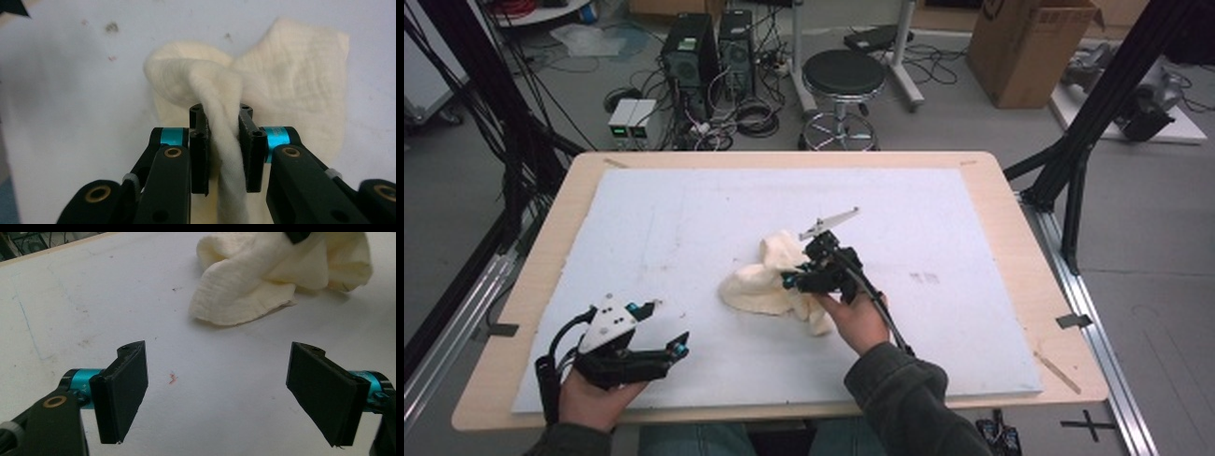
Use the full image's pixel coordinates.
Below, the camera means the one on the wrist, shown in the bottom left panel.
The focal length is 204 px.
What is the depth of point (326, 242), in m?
0.221
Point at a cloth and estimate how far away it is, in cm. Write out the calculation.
Position in the image: (262, 283)
Edge pixels: (201, 279), (369, 279)
Span in pixels = 369 − 201 = 168 px
True span ≈ 18.5 cm
Depth = focal length × true span / span in pixels = 204 × 18.5 / 168 = 22.5 cm
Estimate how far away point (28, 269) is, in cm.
32.5
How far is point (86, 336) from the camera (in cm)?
22.0
